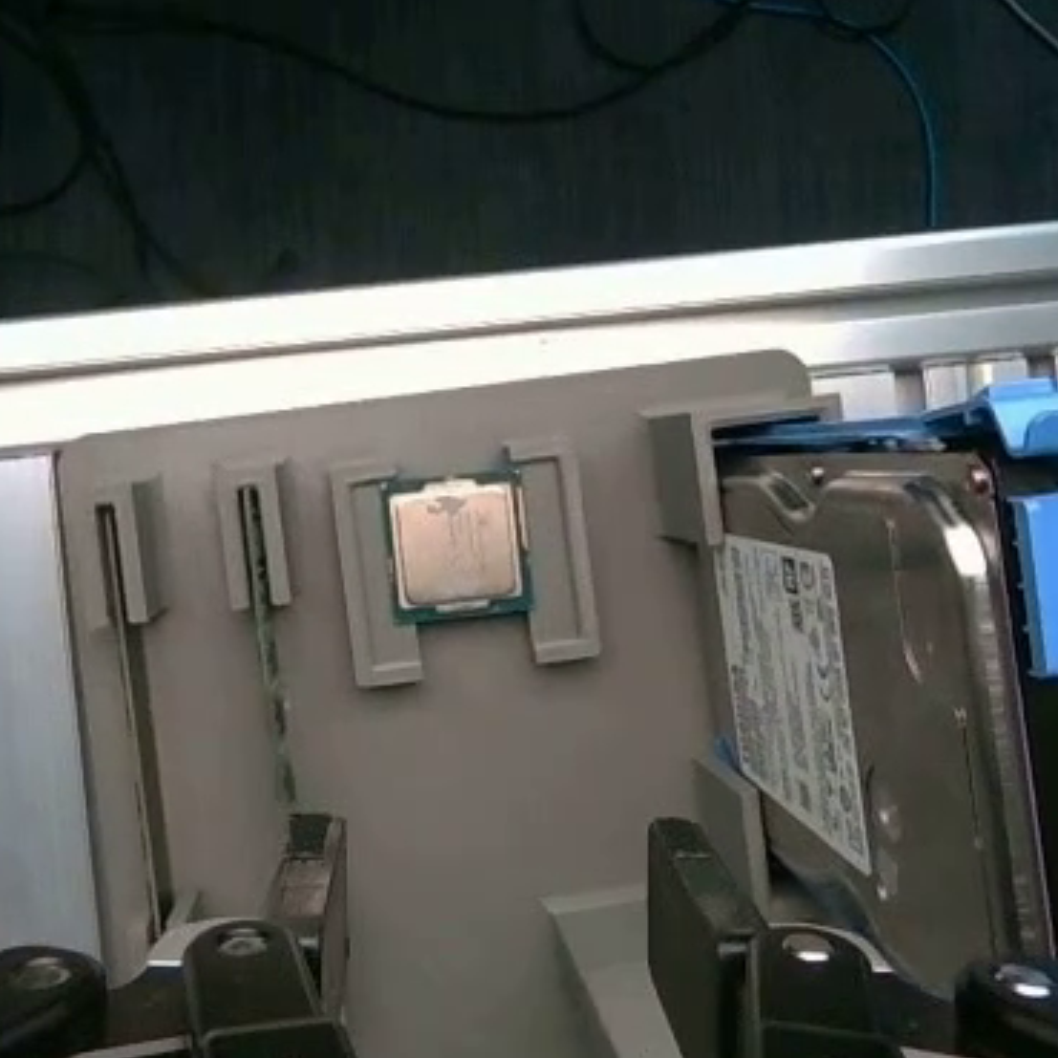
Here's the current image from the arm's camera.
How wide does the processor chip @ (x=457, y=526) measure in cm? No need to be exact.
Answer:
I'd estimate 3 cm.
